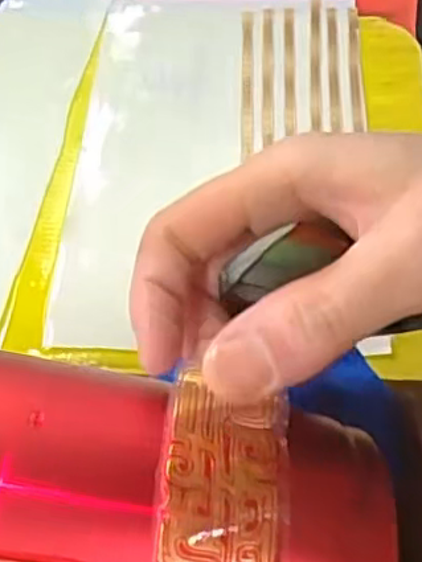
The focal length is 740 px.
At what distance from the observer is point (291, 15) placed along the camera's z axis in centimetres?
45.9

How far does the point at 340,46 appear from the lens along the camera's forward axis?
441 millimetres

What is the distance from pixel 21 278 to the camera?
14.26 inches

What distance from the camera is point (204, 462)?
19.2cm

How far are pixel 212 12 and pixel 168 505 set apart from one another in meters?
0.359

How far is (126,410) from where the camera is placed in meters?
0.212

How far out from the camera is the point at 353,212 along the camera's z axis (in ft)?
0.660

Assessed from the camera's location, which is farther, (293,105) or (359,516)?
(293,105)

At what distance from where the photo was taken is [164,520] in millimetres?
182

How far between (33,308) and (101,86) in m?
0.146

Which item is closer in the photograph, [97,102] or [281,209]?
[281,209]

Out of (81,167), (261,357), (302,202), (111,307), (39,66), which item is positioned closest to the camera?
(261,357)

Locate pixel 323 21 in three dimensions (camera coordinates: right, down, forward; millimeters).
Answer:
(71, -163, 453)

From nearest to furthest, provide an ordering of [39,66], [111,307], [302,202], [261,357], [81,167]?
[261,357], [302,202], [111,307], [81,167], [39,66]

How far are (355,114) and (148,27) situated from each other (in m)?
0.142

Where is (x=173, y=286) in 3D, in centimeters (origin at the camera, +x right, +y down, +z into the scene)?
(-1.1, 0.1, 21.7)

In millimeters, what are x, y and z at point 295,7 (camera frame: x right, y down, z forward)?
(54, -176, 462)

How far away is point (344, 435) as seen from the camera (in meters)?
0.220

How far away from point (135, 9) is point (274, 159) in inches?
11.50

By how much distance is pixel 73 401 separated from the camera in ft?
0.695

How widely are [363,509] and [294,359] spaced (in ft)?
0.185

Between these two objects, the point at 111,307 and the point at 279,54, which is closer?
the point at 111,307

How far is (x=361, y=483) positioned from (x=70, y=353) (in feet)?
0.543
